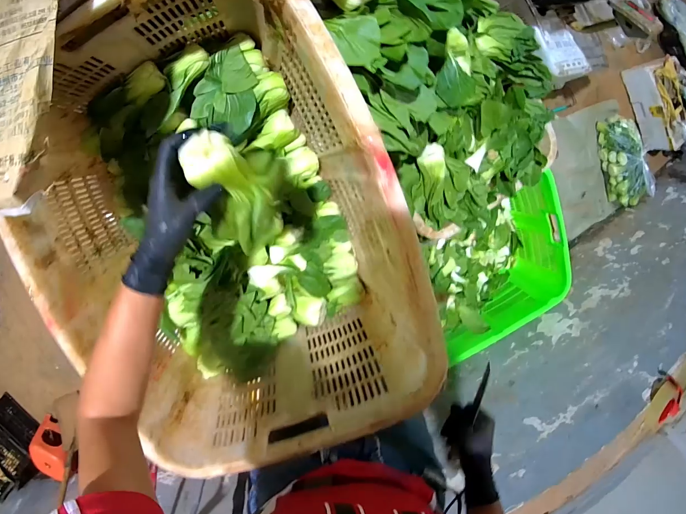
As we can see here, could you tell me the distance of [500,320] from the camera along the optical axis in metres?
1.10

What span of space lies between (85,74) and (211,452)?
65.3 centimetres

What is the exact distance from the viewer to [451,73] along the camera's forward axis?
0.49 metres

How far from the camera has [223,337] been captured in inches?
24.45

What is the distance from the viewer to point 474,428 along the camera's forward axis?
0.42 meters

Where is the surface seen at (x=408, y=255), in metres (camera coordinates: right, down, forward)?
(0.074, -0.003, 0.389)

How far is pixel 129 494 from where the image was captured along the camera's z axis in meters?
0.18

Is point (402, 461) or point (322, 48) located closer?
point (322, 48)

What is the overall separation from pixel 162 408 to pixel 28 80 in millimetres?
524

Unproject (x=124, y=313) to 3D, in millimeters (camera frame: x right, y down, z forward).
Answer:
(-214, 55, 292)

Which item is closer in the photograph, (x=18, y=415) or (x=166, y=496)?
(x=166, y=496)

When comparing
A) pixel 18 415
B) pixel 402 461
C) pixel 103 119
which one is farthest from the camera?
pixel 18 415

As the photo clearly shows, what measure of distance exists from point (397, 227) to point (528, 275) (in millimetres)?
1056

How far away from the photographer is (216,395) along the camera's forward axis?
607 millimetres

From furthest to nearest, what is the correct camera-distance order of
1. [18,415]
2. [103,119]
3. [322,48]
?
[18,415] → [103,119] → [322,48]

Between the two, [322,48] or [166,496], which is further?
[166,496]

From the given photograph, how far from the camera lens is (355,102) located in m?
0.33

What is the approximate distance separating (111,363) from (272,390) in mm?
357

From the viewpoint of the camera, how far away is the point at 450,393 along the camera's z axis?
3.461ft

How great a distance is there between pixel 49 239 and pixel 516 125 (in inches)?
37.02

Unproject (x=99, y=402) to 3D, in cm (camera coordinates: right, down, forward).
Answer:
(-24.2, 14.9, 26.6)

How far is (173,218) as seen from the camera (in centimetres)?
28.2

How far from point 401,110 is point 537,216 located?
874 millimetres
